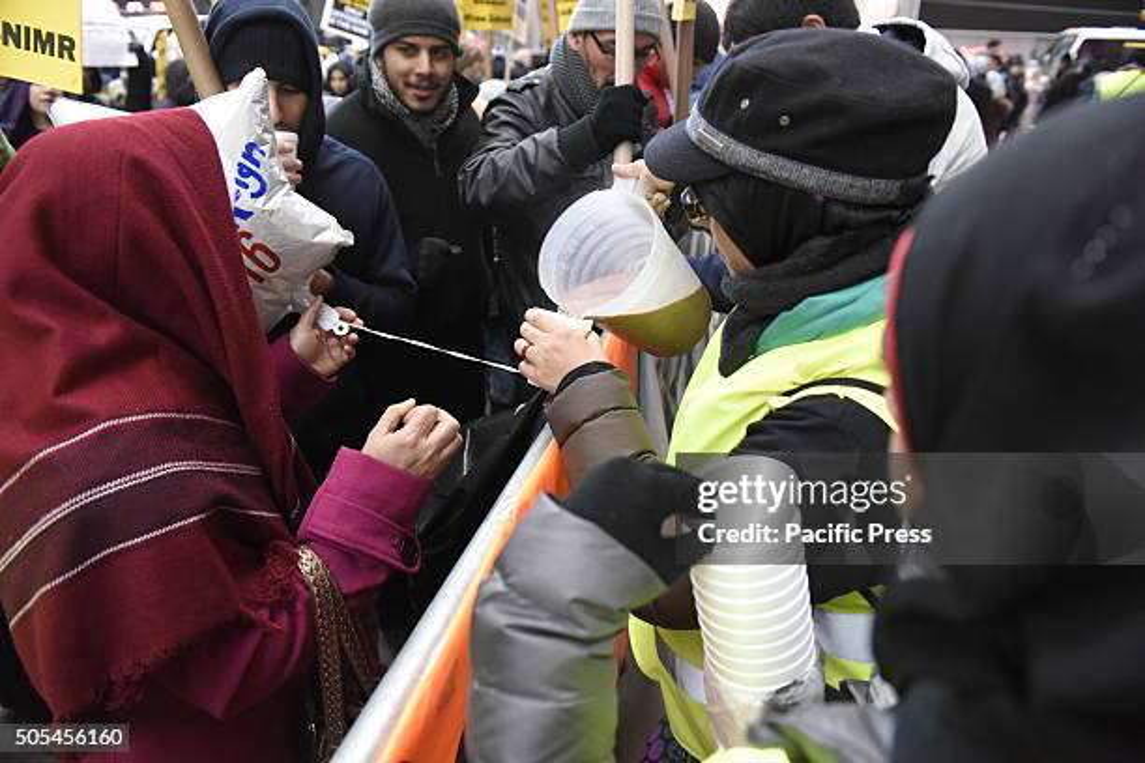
The real width of the plastic pitcher located at (623, 273) is roughly 131 mm.
End to end, the black baseball cap located at (816, 118) spans about 243 mm.
The purple sleeve located at (285, 629) appears at a camera distance of 1055 mm.
